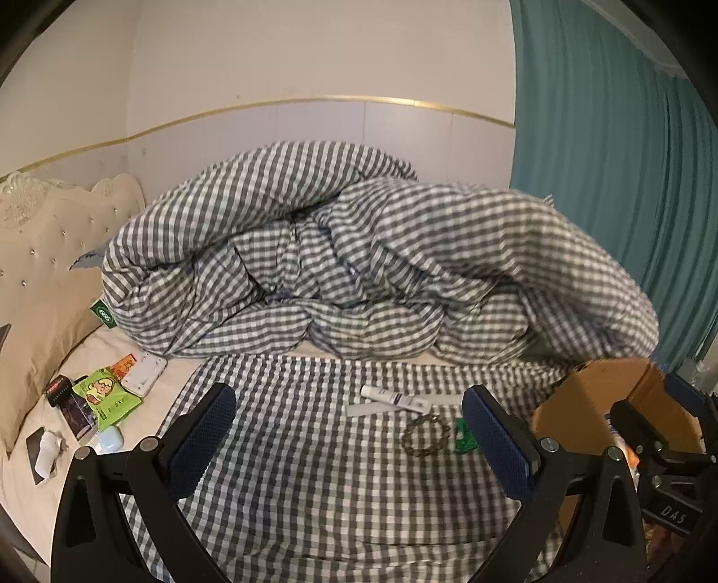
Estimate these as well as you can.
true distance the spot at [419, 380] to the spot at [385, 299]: 0.160 m
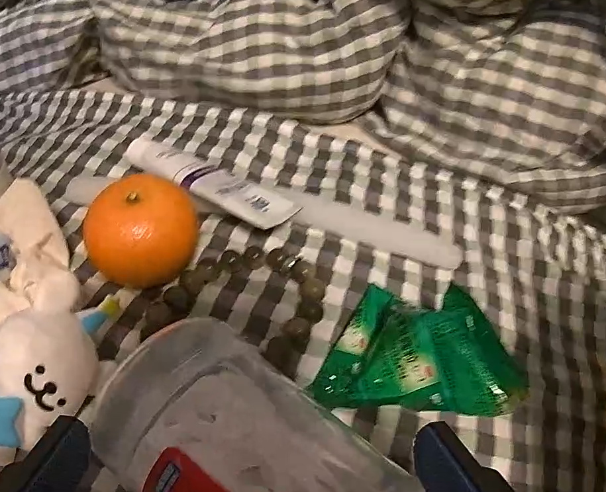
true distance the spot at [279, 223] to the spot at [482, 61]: 0.187 m
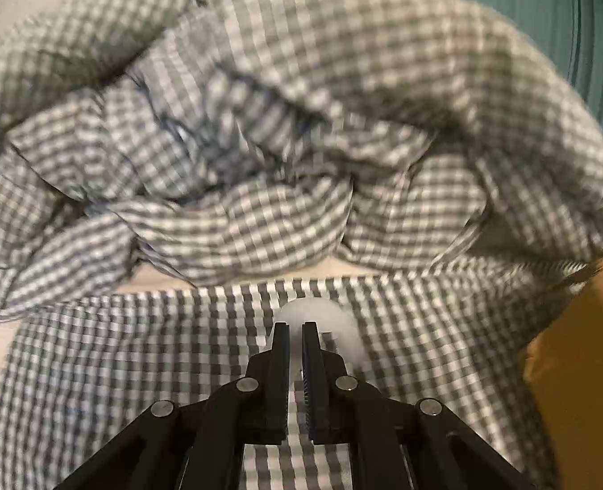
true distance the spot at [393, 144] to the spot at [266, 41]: 0.148 m
